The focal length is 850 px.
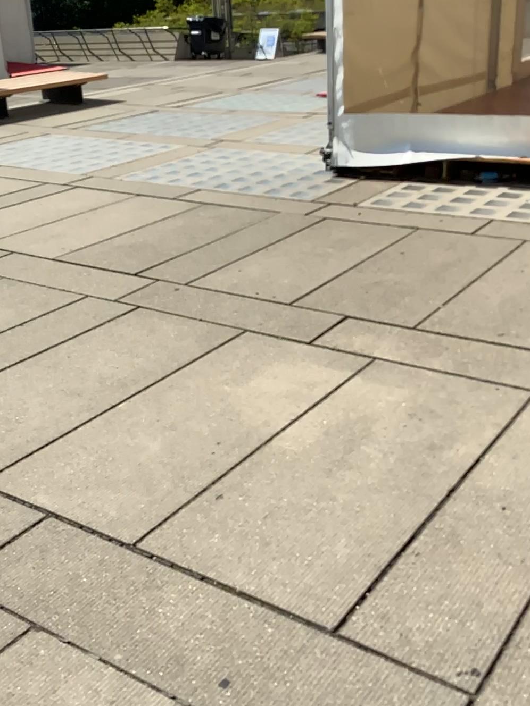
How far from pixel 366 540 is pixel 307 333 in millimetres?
1737

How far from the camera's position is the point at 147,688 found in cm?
214

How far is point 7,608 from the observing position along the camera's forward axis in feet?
8.00

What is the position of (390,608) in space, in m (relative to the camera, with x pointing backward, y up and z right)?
(-2.36, -0.71, 0.35)

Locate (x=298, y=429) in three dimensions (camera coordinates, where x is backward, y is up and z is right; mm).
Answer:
(-3365, -305, 136)

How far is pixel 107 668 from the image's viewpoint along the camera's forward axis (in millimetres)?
2204

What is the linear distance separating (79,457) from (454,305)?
2.29 m

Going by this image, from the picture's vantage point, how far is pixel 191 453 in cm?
323

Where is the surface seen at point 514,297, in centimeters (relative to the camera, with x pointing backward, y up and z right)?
(-464, 30, 136)

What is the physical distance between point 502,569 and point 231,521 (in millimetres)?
873

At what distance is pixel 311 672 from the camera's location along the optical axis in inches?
85.1

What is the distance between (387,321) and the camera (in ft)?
14.4

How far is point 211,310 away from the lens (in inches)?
183

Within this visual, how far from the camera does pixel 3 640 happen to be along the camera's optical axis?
231 cm

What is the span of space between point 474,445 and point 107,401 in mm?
1551

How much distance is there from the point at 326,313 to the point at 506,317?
0.93 meters

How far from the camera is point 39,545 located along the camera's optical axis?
2.73 m

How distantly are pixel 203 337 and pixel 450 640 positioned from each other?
7.69ft
